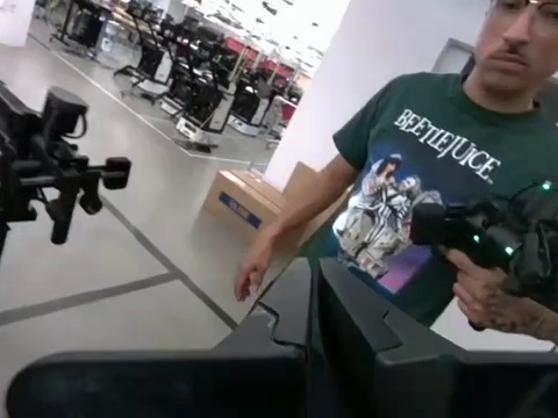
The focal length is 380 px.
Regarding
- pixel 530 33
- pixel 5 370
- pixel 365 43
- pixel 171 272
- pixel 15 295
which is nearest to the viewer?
pixel 530 33

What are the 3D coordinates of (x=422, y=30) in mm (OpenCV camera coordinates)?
(1024, -1272, 2650)

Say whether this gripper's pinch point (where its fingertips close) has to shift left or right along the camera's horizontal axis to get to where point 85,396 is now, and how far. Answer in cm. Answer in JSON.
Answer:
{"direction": "left", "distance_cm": 3.1}

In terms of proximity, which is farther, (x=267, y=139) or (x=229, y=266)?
(x=267, y=139)

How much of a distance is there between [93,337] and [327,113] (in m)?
2.276

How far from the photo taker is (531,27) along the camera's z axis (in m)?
0.503

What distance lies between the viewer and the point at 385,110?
0.674 m

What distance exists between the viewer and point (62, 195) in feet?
2.146

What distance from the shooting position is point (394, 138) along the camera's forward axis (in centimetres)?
63.6

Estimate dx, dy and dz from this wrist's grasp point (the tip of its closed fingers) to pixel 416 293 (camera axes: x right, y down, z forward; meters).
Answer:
(0.213, 0.118, 0.499)

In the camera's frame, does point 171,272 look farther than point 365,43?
No

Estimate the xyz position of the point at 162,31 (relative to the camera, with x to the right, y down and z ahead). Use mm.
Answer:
(-1400, -2127, 4544)

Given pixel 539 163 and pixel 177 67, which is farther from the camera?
pixel 177 67

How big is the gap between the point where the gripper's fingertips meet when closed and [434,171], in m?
0.538

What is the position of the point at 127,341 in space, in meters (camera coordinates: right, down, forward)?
(-0.680, 0.598, 1.694)

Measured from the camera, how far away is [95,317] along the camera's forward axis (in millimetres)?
1738

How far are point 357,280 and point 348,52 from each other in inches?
123.31

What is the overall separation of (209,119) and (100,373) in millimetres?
4437

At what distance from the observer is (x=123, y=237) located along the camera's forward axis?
2383 mm

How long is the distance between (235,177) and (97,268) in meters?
1.363

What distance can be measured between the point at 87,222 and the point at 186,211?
2.709 ft

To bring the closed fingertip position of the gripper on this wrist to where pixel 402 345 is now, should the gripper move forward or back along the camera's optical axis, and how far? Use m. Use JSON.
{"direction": "back", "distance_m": 0.049}

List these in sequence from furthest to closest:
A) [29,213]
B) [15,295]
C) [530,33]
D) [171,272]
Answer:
[171,272] > [15,295] > [29,213] > [530,33]

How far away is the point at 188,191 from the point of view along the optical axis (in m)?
3.400

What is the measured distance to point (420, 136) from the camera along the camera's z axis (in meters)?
0.611

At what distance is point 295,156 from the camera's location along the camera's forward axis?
3.203m

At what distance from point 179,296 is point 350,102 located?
1.919 m
